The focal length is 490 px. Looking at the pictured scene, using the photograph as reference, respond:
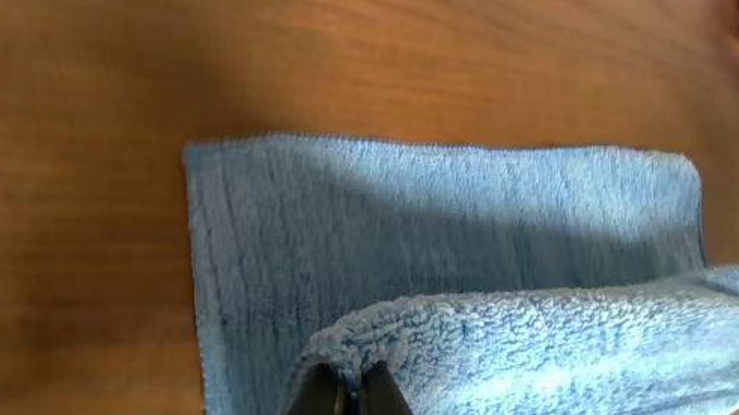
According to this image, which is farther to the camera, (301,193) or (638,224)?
(638,224)

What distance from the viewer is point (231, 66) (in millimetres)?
173

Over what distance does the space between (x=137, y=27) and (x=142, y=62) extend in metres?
0.01

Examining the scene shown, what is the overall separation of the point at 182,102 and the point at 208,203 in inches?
1.39

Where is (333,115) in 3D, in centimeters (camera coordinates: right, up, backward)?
(-1.4, 3.6, -19.2)

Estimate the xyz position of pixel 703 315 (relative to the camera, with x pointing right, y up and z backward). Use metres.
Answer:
(0.143, -0.046, -0.214)

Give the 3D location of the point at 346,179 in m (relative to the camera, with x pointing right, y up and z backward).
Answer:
(-0.009, 0.011, -0.188)

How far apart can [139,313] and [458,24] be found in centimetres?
19.4

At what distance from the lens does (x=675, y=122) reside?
1.110 feet

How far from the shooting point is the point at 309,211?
17.7 centimetres

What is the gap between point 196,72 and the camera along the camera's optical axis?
0.545 feet

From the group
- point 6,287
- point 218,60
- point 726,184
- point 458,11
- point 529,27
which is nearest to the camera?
point 6,287

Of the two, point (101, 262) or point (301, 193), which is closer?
point (101, 262)

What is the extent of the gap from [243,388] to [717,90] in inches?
16.25

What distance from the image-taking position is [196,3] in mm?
172

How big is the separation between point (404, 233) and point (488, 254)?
0.149 feet

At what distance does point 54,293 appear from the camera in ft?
0.42

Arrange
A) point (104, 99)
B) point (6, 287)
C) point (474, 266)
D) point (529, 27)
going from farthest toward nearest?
point (529, 27)
point (474, 266)
point (104, 99)
point (6, 287)

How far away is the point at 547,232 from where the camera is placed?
24.1 cm

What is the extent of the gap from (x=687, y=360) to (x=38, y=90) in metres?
0.27

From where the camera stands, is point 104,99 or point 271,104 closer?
point 104,99

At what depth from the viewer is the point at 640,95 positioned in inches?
12.65

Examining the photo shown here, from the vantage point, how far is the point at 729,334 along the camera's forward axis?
22.6cm
